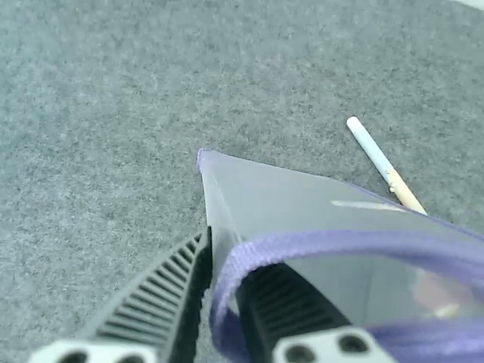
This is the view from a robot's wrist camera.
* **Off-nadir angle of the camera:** 22°
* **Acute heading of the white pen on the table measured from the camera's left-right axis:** 61°
